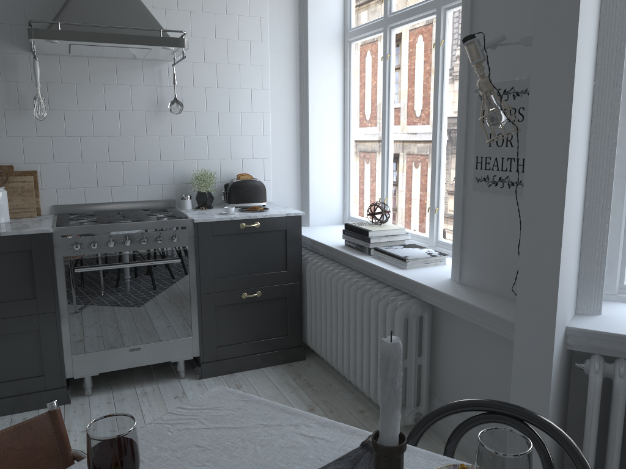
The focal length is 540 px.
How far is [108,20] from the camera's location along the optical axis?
3.08m

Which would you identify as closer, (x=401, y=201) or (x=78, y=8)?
(x=78, y=8)

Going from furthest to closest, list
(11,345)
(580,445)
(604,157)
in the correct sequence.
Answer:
(11,345)
(580,445)
(604,157)

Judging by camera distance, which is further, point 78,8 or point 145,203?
point 145,203

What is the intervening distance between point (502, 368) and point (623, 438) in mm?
504

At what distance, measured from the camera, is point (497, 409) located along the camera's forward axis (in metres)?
1.26

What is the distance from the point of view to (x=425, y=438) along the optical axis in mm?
2764

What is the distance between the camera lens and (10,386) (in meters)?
3.02

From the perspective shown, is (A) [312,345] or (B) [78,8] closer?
(B) [78,8]

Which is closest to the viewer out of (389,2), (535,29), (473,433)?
(535,29)

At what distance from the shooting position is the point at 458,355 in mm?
2624

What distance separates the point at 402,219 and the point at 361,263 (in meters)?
0.62

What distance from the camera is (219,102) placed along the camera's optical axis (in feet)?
12.6

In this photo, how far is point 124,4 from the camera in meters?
3.15

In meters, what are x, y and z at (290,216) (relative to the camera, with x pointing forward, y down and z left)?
(3.54, -0.12, 0.15)

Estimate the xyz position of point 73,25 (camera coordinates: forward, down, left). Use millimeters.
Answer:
(2991, -1152, 1321)

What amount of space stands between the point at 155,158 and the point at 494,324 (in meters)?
2.55

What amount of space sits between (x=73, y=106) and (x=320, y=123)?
5.59 ft

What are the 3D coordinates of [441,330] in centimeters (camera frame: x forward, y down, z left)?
(273, 49, -65)

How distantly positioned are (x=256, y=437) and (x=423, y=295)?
1544 mm

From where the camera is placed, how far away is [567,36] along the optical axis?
1.67 m

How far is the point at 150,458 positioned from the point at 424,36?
2.85m

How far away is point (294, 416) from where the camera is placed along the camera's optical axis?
1.33 m
